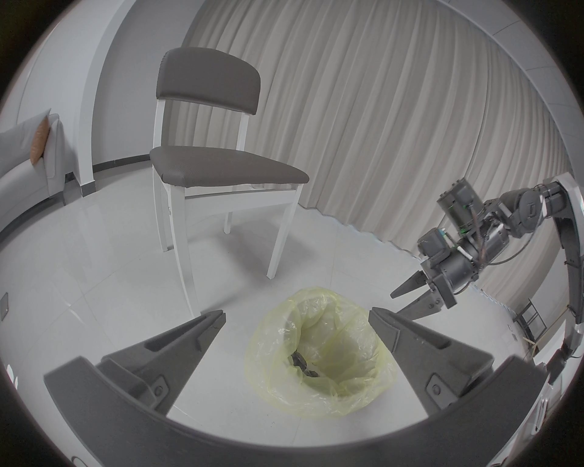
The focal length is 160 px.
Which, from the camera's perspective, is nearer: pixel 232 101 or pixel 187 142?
pixel 232 101

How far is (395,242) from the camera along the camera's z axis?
1.350 meters

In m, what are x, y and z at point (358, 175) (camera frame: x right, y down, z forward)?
(0.559, -0.484, 1.227)

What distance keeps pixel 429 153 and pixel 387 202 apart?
54.8 cm

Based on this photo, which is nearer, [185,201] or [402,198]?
[185,201]

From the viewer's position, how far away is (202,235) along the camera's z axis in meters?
0.808

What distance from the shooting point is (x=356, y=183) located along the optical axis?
1.244 meters

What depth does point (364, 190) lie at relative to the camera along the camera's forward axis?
4.115 feet

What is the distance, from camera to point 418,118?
0.864 metres

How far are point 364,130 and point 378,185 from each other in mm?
471

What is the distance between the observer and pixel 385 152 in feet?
3.616

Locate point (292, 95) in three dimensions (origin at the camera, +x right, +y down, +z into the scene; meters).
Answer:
(0.009, -1.191, 1.099)

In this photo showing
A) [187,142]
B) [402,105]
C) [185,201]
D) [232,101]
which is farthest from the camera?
[187,142]

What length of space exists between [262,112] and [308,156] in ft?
2.066

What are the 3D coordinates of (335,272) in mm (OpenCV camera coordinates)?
(243, 217, 855)

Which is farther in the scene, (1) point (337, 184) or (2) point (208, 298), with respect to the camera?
(1) point (337, 184)

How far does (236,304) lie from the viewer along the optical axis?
546 mm

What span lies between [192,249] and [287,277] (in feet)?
1.604

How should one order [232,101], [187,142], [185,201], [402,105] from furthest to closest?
[187,142] > [402,105] > [232,101] > [185,201]

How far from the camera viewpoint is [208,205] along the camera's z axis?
0.291 m

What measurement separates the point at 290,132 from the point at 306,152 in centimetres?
23.2

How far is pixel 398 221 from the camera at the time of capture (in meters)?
1.246

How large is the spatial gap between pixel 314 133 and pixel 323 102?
0.911 ft
